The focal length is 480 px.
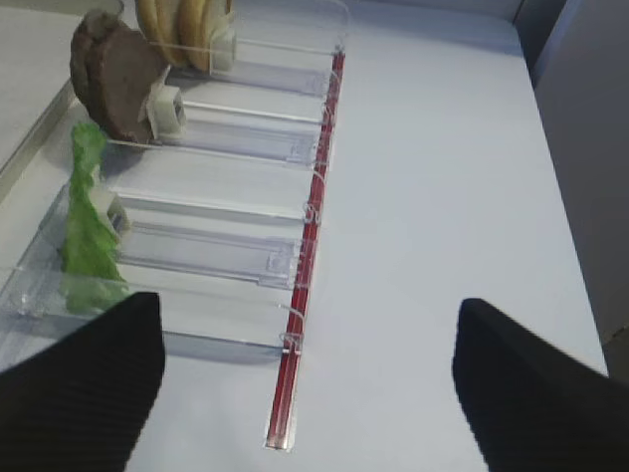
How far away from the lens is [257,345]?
0.31 m

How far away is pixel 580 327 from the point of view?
1.097 ft

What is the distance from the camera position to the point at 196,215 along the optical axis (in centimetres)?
36.6

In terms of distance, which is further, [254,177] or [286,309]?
[254,177]

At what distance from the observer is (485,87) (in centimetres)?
49.1

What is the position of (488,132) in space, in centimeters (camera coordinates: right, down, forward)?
(16.1, -9.6, 44.8)

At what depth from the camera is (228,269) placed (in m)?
0.34

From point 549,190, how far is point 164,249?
1.031ft

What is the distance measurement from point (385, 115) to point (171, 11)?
207mm

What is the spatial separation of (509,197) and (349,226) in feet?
0.46

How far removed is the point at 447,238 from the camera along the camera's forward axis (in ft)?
1.22

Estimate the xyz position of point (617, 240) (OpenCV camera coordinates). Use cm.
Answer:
(47.0, 0.7, 75.9)

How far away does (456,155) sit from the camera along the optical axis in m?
0.43

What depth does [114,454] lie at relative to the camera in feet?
0.32

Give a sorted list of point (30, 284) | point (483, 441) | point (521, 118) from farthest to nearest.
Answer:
point (521, 118)
point (30, 284)
point (483, 441)

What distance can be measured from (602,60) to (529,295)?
338 millimetres

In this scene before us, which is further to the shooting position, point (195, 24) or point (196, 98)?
point (196, 98)

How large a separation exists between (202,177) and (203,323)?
0.13 metres

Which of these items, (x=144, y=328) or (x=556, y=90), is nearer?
(x=144, y=328)

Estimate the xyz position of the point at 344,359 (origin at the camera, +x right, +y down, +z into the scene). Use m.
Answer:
(0.019, 0.078, 0.307)

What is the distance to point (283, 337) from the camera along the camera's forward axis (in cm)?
31.2

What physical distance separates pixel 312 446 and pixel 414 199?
20.4 cm

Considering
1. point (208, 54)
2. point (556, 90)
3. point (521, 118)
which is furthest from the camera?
point (556, 90)
